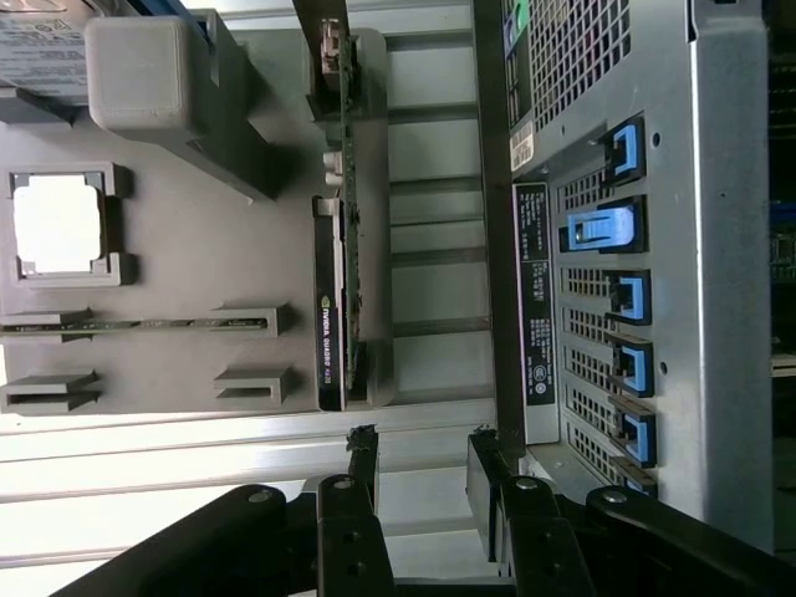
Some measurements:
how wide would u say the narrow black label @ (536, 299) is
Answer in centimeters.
1.6 centimeters.
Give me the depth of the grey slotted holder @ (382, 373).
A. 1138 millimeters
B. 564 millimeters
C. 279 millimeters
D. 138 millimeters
C. 279 millimeters
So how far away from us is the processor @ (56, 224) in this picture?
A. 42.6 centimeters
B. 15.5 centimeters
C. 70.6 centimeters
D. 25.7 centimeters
D. 25.7 centimeters
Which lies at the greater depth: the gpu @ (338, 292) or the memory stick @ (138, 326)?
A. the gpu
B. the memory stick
B. the memory stick
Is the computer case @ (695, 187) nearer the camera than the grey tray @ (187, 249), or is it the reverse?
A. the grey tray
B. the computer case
B. the computer case
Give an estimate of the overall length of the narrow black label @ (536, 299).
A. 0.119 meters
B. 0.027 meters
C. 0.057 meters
A. 0.119 meters
